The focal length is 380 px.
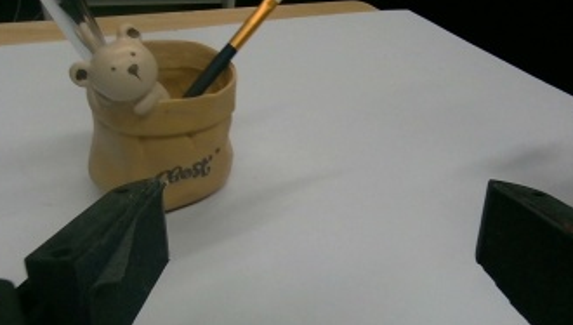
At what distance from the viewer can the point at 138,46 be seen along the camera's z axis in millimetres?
163

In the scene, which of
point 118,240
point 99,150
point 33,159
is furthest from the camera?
point 33,159

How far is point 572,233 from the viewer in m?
0.069

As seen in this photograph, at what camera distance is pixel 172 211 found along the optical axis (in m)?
0.227

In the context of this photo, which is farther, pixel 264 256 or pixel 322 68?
pixel 322 68

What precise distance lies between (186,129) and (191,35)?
0.856 ft

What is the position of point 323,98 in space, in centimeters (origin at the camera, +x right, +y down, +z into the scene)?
(3.5, -6.1, 36.1)

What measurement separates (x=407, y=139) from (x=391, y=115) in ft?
0.121

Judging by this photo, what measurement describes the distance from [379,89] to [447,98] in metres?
0.076

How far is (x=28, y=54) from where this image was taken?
13.08 inches

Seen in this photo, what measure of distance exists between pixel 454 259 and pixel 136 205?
0.709 ft

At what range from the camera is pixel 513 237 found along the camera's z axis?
82mm

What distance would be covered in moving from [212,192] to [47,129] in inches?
5.16

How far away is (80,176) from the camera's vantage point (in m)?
0.237

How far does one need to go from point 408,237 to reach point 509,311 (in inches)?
2.74

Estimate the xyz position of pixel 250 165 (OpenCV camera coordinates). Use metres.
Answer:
(-0.025, 0.003, 0.270)

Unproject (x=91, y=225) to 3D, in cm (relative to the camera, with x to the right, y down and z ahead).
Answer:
(-3.6, 1.2, 7.0)

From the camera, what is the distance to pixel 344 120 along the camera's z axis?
0.338 metres

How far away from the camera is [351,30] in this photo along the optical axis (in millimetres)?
513

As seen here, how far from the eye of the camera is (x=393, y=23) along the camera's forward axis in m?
0.563

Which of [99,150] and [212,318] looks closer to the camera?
[212,318]

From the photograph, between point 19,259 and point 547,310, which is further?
point 19,259

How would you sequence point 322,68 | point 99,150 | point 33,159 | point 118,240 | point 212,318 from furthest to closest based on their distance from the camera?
point 322,68, point 33,159, point 99,150, point 212,318, point 118,240
